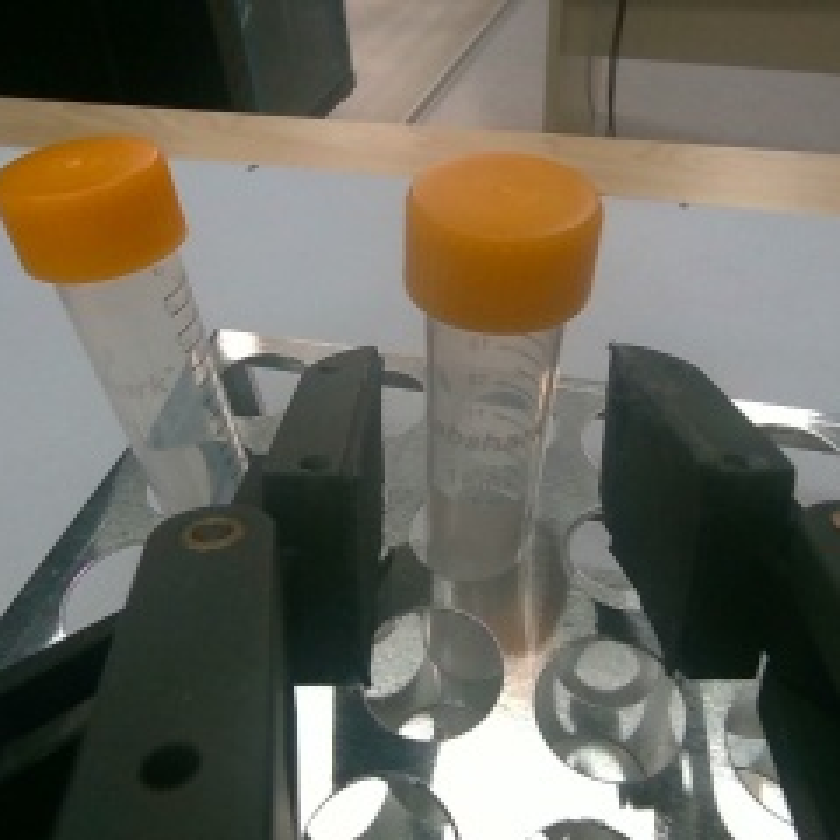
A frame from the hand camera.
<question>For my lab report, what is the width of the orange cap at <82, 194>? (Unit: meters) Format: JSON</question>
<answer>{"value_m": 0.019}</answer>
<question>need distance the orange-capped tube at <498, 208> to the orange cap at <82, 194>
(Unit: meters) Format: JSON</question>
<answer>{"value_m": 0.049}</answer>
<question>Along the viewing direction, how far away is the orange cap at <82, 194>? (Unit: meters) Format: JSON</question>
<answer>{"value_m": 0.088}</answer>
